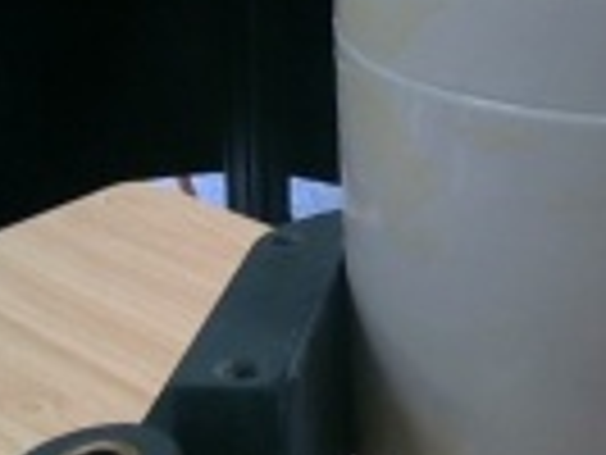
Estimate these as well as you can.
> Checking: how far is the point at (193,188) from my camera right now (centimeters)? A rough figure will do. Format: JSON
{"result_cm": 181}
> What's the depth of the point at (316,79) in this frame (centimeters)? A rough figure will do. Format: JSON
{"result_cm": 165}
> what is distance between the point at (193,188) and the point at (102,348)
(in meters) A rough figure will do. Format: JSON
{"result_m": 1.29}
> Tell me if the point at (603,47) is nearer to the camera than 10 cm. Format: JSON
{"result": true}
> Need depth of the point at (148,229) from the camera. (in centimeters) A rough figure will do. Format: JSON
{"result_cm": 65}
